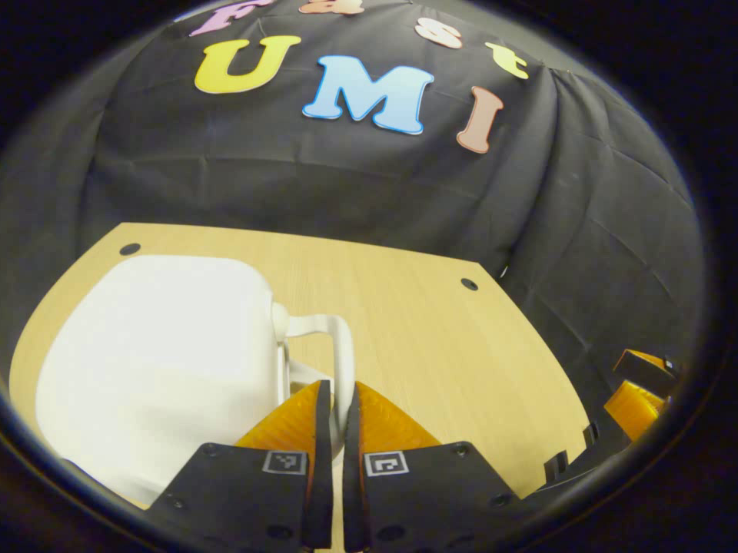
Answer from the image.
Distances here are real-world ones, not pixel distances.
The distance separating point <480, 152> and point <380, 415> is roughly 0.944 m.
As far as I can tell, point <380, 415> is 0.108 m from the camera.
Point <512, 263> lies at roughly 1.000 m from the camera.
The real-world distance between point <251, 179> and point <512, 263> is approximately 1.131 m.
